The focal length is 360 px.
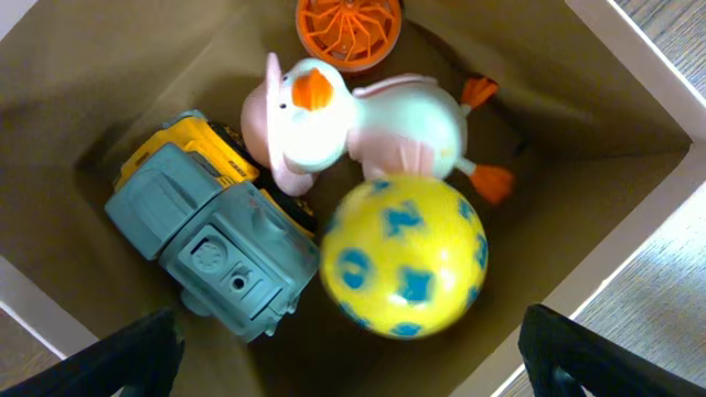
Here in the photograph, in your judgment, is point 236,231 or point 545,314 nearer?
point 545,314

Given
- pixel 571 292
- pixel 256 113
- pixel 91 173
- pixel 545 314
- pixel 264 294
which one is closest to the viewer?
pixel 545 314

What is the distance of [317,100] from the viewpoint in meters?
0.153

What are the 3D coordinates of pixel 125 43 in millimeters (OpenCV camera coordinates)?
(-95, -65, 147)

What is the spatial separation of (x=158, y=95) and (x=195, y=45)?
35 millimetres

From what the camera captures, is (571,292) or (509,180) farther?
(509,180)

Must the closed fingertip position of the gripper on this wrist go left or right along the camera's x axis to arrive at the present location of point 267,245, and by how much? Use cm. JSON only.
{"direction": "left", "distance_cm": 3.3}

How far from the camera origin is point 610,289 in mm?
214

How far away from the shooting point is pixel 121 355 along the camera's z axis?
0.237 ft

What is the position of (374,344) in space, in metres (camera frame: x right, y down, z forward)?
(0.011, 0.084, 0.207)

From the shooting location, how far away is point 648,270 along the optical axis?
0.702 feet

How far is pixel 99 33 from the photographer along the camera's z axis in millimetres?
132

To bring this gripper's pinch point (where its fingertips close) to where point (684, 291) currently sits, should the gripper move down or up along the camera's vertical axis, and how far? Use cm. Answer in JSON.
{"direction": "down", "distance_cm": 2.2}

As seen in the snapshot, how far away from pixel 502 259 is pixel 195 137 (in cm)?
14.3

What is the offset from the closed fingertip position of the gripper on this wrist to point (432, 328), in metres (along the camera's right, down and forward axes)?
(0.029, 0.013, 0.033)

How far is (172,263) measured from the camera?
0.132m

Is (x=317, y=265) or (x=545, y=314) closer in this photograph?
(x=545, y=314)

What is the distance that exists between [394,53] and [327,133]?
75mm

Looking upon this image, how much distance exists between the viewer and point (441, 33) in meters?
0.177

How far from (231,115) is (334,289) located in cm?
12.3

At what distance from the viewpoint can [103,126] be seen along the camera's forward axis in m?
0.175

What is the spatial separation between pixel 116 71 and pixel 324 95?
0.301ft

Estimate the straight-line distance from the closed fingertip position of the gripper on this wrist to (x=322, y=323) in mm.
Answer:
119

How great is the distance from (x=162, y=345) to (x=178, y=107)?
15.2 centimetres

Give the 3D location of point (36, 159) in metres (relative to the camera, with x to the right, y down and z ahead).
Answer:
(-0.138, -0.017, 0.153)

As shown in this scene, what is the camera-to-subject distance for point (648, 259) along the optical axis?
21.4cm

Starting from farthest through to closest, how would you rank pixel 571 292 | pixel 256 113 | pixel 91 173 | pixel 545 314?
1. pixel 91 173
2. pixel 256 113
3. pixel 571 292
4. pixel 545 314
